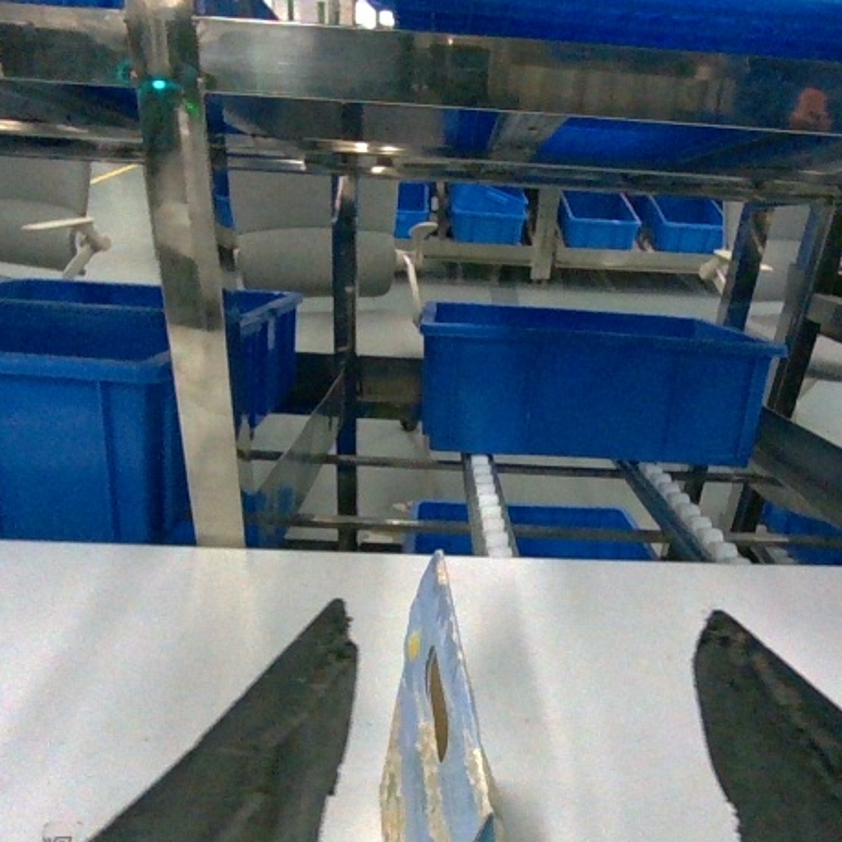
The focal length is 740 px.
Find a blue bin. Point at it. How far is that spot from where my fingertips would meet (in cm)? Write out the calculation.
Where the fingertips would meet: pixel (528, 624), depth ~ 10.1 cm
Blue bin: pixel (523, 380), depth ~ 94.0 cm
Ahead = object depth - fingertip depth = 94.0 - 10.1 = 83.9 cm
Right of the fingertips ~ 6.8 cm
Down from the fingertips ~ -12.3 cm
Straight-line distance = sqrt(ahead**2 + right**2 + down**2) = sqrt(83.9**2 + 6.8**2 + (-12.3)**2) = 85.1 cm
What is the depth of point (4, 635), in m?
0.468
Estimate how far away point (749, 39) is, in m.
0.414
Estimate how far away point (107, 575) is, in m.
0.521
